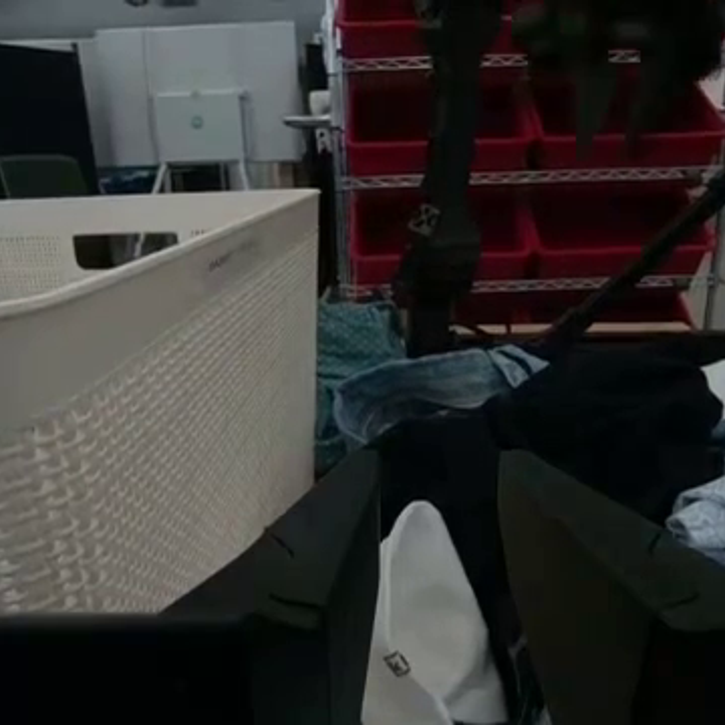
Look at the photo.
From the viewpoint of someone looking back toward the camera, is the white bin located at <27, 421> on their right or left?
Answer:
Right
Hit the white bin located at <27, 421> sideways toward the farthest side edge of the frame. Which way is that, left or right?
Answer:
Right
